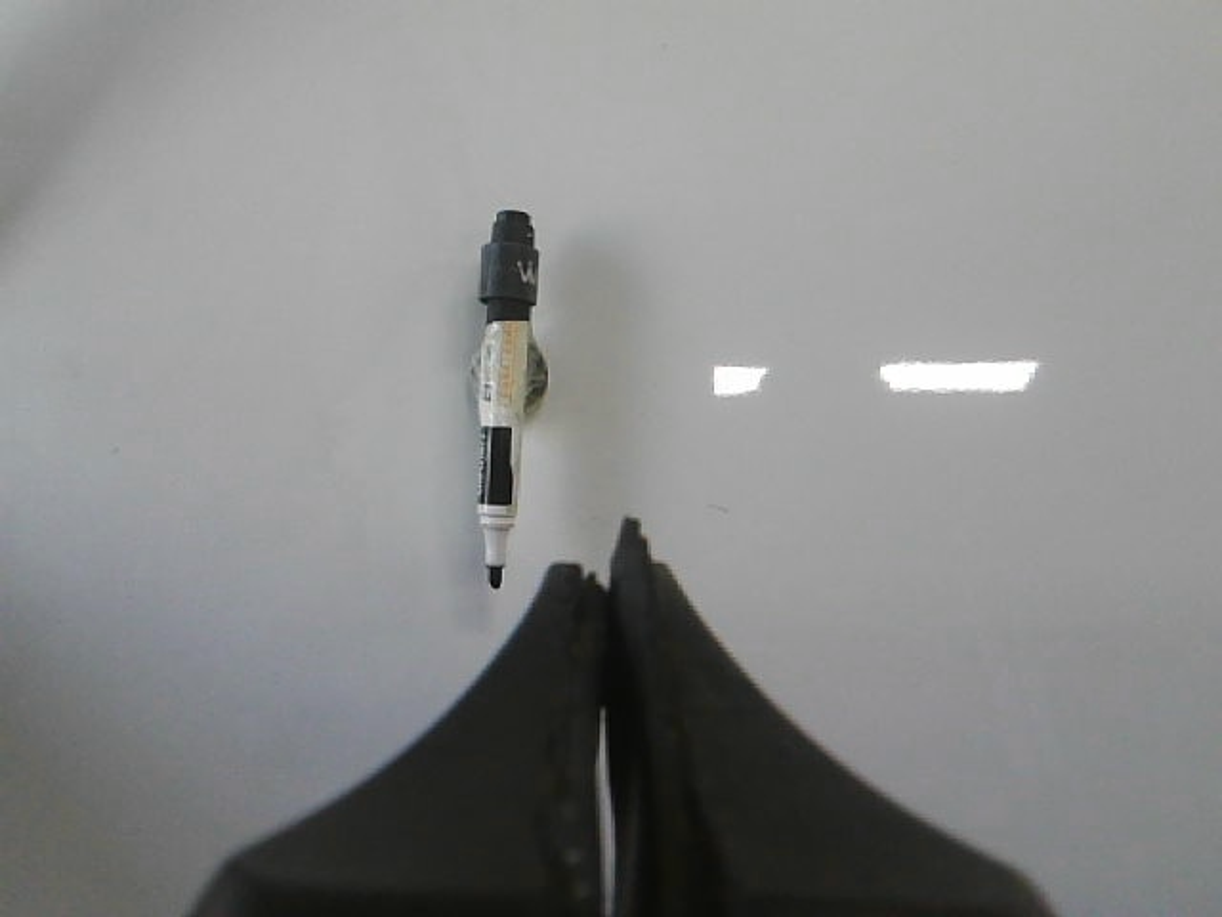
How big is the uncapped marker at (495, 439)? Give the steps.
Real size ≈ 13.0 cm
Endpoints: (486, 565), (513, 211)
Apparent size = √((513 − 486)² + (565 − 211)²) = 355 px
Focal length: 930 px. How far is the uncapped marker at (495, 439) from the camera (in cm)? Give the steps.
Depth = focal length × real size / apparent size = 930 × 13.0 / 355 = 34.1 cm
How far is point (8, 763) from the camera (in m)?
0.366
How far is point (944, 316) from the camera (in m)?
0.360
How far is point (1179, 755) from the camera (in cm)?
34.2
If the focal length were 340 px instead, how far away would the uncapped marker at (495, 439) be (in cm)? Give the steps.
Depth = focal length × real size / apparent size = 340 × 13.0 / 355 = 12.5 cm
